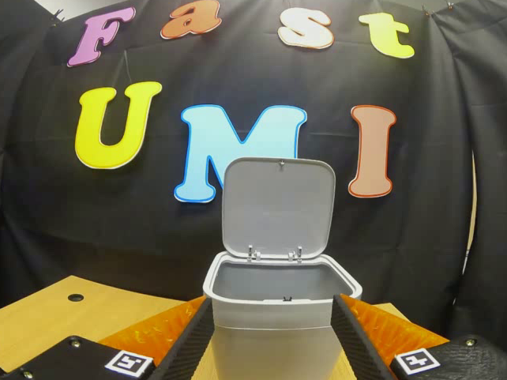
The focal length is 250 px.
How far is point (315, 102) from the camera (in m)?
0.660
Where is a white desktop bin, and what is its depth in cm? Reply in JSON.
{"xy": [274, 281], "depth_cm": 44.8}
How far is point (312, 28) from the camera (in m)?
0.662
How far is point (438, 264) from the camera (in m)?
0.674
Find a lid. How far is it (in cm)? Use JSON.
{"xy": [278, 188], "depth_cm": 42.4}
